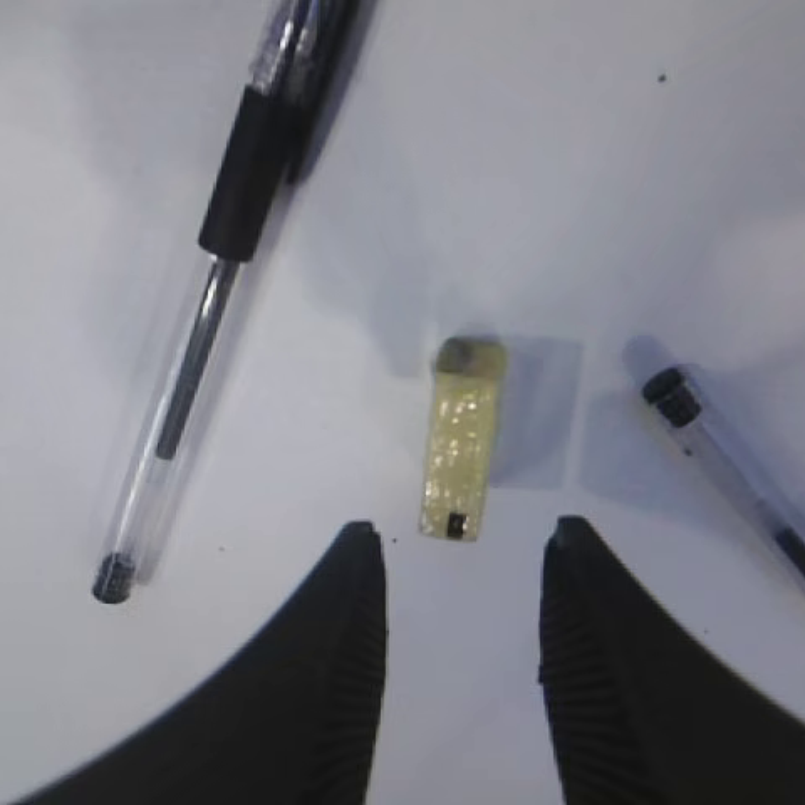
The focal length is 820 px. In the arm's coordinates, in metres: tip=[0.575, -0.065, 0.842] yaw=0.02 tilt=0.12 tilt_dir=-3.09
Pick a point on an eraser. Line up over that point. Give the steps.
Eraser: pixel (463, 436)
Spot straight below the gripper: (472, 455)
Error right in the picture: about -0.002 m
Error up in the picture: about 0.003 m
Picture right, in the arm's axes = (cos(yaw), sin(yaw)) = (cos(0.02), sin(0.02)) = (1.000, 0.020)
Picture up, in the arm's axes = (-sin(yaw), cos(yaw)) = (-0.020, 1.000)
Move = error right * picture right + error up * picture up = -0.002 * (1.000, 0.020) + 0.003 * (-0.020, 1.000) = (-0.002, 0.003) m
New position = tip + move = (0.575, -0.065) + (-0.002, 0.003) = (0.573, -0.062) m
Distance to move = sqrt((-0.002)^2 + 0.003^2) = 0.004 m
Lined up already (within 0.02 m)? 0.004 < 0.02, so yes
